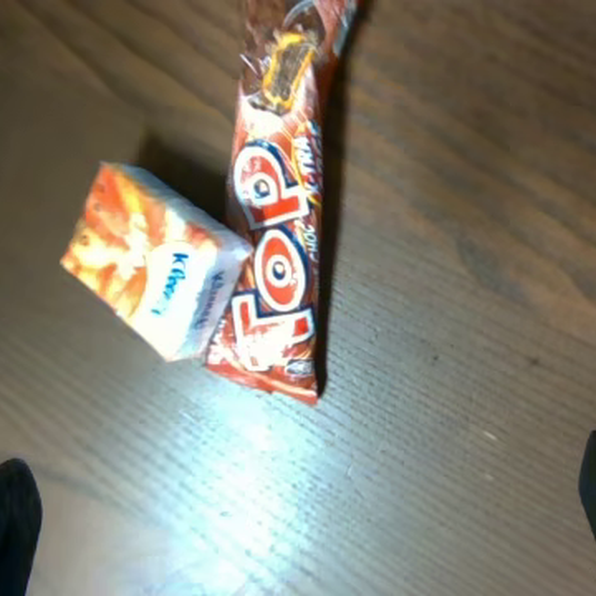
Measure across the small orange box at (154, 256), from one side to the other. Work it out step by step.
Actual span ≈ 5.5 cm
Edges: (114, 313), (191, 205)
Span in the image = √((191 - 114)² + (313 - 205)²) = 133 px
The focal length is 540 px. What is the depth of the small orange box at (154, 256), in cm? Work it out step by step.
Depth = focal length × actual span / span in the image = 540 × 5.5 / 133 = 22.3 cm
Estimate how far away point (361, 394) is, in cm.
23.1
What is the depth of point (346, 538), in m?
0.243
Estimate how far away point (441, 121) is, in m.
0.207
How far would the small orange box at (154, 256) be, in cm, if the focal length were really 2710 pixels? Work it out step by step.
Depth = focal length × actual span / span in the image = 2710 × 5.5 / 133 = 112.1 cm
